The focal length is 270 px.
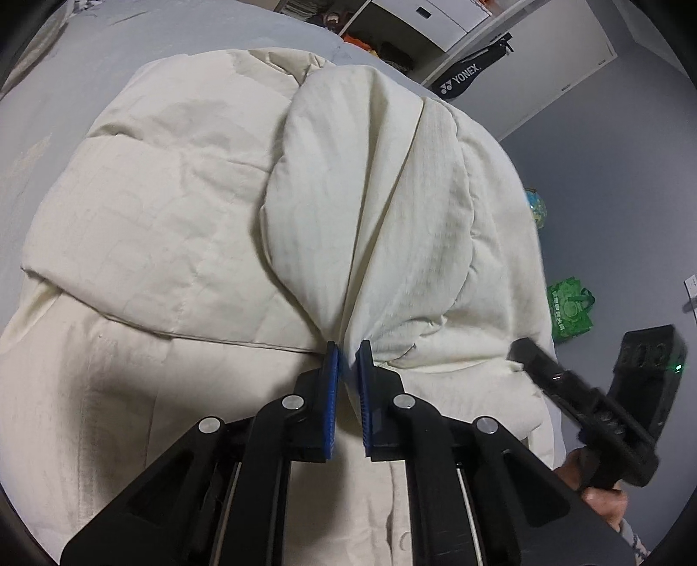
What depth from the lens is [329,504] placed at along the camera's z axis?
0.10 m

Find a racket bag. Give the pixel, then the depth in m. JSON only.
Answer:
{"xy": [471, 74], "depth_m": 1.281}

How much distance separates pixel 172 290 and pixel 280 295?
57 mm

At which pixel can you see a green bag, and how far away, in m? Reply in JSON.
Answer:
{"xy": [569, 311], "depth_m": 1.029}

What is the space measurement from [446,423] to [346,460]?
0.08m

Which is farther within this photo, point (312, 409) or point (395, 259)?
point (395, 259)

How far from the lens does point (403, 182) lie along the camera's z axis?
125mm

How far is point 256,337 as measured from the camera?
127mm

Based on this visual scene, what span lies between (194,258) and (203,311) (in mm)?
27

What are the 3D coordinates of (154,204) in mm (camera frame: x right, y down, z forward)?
(-102, -43, 109)

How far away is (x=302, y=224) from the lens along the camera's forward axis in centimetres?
12.2

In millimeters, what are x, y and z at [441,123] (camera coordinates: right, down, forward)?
(60, -103, 141)

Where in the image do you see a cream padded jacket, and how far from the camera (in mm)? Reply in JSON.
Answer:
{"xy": [153, 227], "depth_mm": 107}

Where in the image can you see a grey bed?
(109, 57)

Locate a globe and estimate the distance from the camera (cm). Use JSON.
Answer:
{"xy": [535, 209], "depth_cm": 119.3}

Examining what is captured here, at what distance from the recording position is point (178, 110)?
133 mm

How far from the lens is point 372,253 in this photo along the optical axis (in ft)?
0.39

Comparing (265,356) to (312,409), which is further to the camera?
(265,356)

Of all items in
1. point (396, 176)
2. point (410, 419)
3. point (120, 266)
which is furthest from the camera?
point (396, 176)

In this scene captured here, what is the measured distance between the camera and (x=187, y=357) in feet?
0.34

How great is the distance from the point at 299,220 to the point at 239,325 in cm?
5.9

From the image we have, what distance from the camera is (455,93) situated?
1.45 metres
